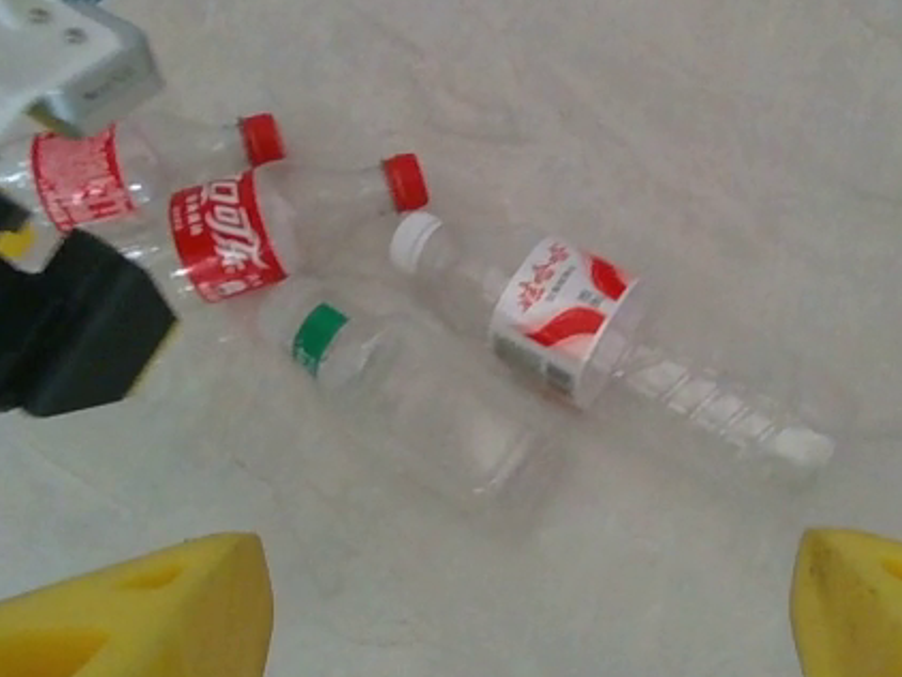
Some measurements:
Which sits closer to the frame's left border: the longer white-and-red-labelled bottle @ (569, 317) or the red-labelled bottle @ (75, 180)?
the red-labelled bottle
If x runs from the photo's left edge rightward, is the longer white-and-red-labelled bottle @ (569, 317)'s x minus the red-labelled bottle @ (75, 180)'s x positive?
yes
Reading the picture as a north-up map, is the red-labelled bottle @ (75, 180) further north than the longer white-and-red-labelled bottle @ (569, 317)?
yes
